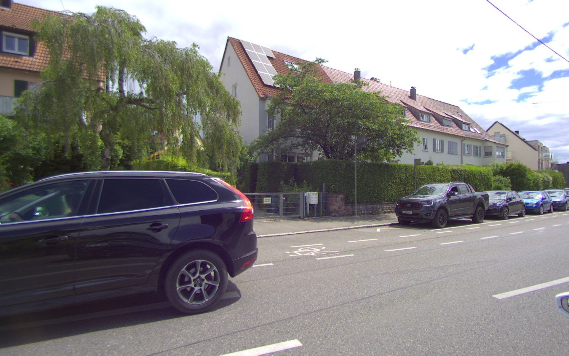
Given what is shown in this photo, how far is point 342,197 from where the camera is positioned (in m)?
14.0

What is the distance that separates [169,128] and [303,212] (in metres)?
6.91

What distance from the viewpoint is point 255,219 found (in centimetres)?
385

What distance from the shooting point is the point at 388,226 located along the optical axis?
1140 centimetres

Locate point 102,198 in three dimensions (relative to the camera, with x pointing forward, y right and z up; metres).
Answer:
(3.51, -2.22, -0.21)

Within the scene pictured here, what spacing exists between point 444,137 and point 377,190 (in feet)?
85.4

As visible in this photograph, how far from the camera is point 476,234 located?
9.27 m

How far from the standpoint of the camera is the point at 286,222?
37.1ft

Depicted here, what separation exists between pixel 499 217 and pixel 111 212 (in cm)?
1689

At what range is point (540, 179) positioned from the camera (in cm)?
3014

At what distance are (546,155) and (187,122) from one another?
66.2 metres

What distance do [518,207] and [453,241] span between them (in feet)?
39.7

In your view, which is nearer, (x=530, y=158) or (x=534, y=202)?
(x=534, y=202)

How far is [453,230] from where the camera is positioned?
10.2 metres

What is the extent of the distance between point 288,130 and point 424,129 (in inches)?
952

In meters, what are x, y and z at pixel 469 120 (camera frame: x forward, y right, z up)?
(45.80, 28.67, 9.08)

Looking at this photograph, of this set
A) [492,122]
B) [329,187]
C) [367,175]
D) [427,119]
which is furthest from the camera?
[492,122]

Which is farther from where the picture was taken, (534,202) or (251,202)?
(534,202)

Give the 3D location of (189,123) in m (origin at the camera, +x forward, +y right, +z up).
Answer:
(9.35, -3.13, 1.73)

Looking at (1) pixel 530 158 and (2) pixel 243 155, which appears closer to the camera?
(2) pixel 243 155

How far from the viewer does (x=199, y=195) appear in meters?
3.63

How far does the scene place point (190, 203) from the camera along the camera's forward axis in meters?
3.57

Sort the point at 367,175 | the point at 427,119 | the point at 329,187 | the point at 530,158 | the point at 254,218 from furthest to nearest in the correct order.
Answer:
the point at 530,158 > the point at 427,119 > the point at 367,175 > the point at 329,187 > the point at 254,218
